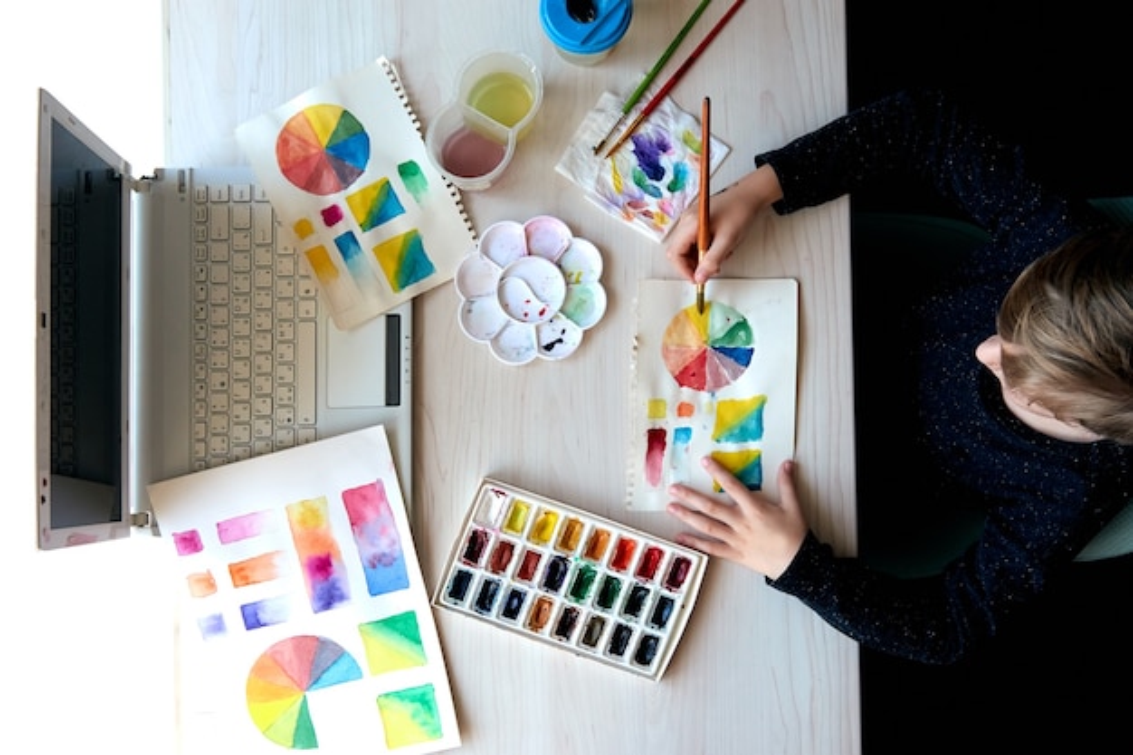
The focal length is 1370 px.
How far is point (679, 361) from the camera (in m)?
1.20
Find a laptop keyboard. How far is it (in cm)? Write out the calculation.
Location: (250, 330)
Edge pixels: (239, 185), (257, 453)
Apparent span = sqrt((257 - 239)^2 + (453 - 185)^2) = 269 px
Physical span ≈ 23.7 cm
Distance = focal length * physical span / apparent span = 1370 * 23.7 / 269 = 120.7 cm
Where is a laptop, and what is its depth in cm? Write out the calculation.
Location: (181, 337)
Edge pixels: (37, 210), (406, 500)
Apparent span = sqrt((406 - 37)^2 + (500 - 210)^2) = 469 px
Physical span ≈ 41.3 cm
Distance = focal length * physical span / apparent span = 1370 * 41.3 / 469 = 120.6 cm
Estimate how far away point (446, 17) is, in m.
1.23
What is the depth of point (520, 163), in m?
1.22
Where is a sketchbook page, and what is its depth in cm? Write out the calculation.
Location: (361, 192)
Edge pixels: (306, 91), (411, 297)
Apparent span = sqrt((411 - 306)^2 + (297 - 91)^2) = 231 px
Physical span ≈ 20.4 cm
Distance = focal length * physical span / apparent span = 1370 * 20.4 / 231 = 121.0 cm
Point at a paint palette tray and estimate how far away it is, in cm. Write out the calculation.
Location: (571, 580)
Edge pixels: (455, 544), (686, 616)
Apparent span = sqrt((686 - 455)^2 + (616 - 544)^2) = 242 px
Physical span ≈ 20.9 cm
Distance = focal length * physical span / apparent span = 1370 * 20.9 / 242 = 118.3 cm
